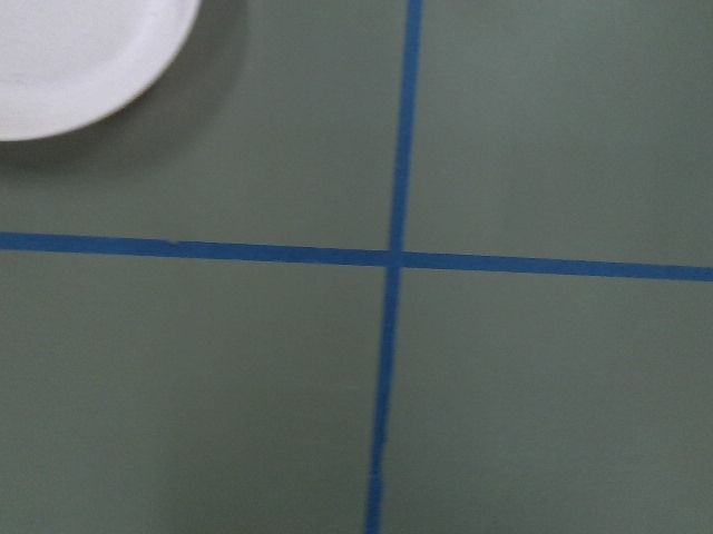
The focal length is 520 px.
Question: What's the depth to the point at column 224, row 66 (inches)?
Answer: Close to 12.1 inches.

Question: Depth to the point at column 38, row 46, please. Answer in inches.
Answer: Approximately 11.2 inches.

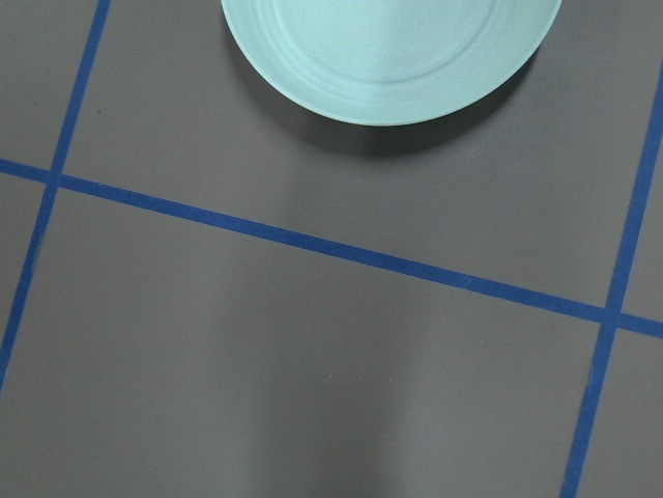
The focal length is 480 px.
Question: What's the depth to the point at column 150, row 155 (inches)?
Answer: Close to 13.9 inches.

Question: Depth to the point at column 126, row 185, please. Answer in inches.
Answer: Approximately 13.9 inches.

